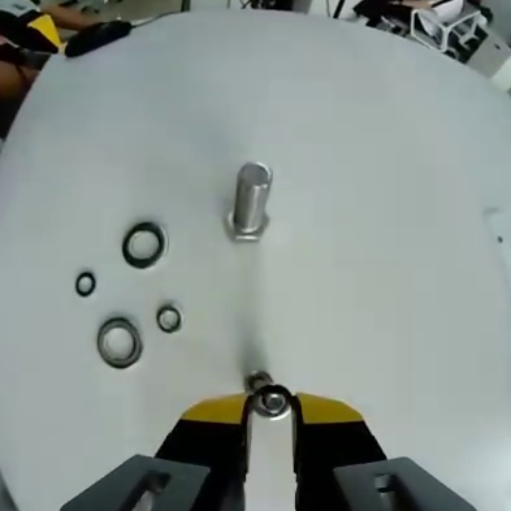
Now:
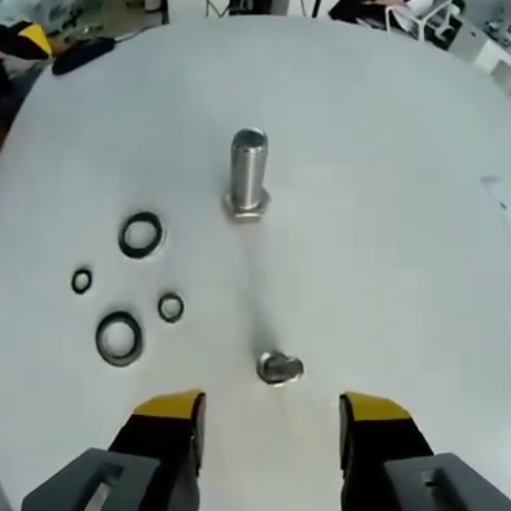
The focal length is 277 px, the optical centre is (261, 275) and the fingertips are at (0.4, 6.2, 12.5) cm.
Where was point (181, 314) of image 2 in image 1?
[178, 325]
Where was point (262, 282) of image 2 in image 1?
[256, 302]
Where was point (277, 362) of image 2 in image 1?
[262, 382]
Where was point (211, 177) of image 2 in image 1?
[214, 193]
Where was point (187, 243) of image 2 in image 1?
[188, 258]
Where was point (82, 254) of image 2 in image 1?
[85, 258]
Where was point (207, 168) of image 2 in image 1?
[212, 182]
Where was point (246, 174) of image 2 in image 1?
[250, 205]
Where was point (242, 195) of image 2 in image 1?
[244, 219]
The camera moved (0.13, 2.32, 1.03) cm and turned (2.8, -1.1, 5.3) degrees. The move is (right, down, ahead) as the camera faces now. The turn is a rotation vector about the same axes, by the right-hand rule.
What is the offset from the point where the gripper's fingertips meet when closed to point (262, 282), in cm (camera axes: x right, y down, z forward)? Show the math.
Match in image 1: (256, 302)
Lens distortion: small
Without the rotation = (256, 302) rotated by (-2.8, 1.1, -5.3) degrees = (264, 316)
Shift in y = 316 - 282 = 34 px
Pixels from centre = 316 - 275 = 41 px
Depth = (focal length · move down - pixels from centre · move ahead) / shift = (277 · 2.32 - 41 · 1.03) / 34 = (642.64 - 42.23) / 34 = 600.41 / 34 = 17.7 cm
Right of the camera = (x - centre x) · depth / focal length = (262 - 261) · 17.7 / 277 = 0.1 cm
Down from the camera = (y - centre y) · depth / focal length = (282 - 275) · 17.7 / 277 = 0.4 cm
From the fingertips = (right, down, depth) - fingertips = (0.1, 0.4, 17.7) - (0.4, 6.2, 12.5) = (-0.3, -5.8, 5.2) cm
Would the fingertips close on that exact spot? no
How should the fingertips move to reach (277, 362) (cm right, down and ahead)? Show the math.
Match in image 1: (262, 382)
Lens distortion: too large to triangulate
Depth by eye ≈ 15.8 cm
Right of the camera ≈ 1.0 cm
Down from the camera ≈ 5.2 cm
From the fingertips = (right, down, depth) - fingertips = (1.0, 5.2, 15.8) - (0.4, 6.2, 12.5) = (0.6, -1.0, 3.3) cm
Would the fingertips close on that exact spot? no
